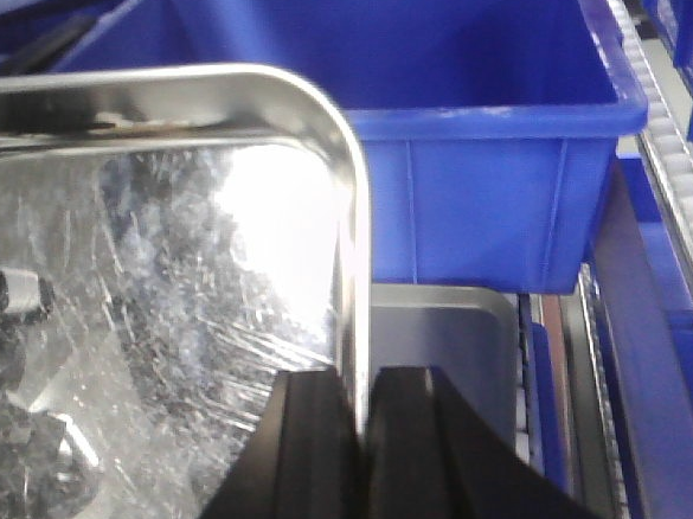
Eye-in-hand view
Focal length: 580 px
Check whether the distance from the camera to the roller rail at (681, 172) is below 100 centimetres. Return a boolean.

True

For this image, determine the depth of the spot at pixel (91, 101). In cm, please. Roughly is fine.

18 centimetres.

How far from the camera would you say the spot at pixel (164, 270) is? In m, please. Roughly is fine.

0.18 metres.

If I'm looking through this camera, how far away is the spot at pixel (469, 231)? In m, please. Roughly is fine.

0.42 metres.

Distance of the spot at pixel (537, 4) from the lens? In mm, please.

608 millimetres.

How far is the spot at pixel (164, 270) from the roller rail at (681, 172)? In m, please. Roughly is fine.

0.54 metres.

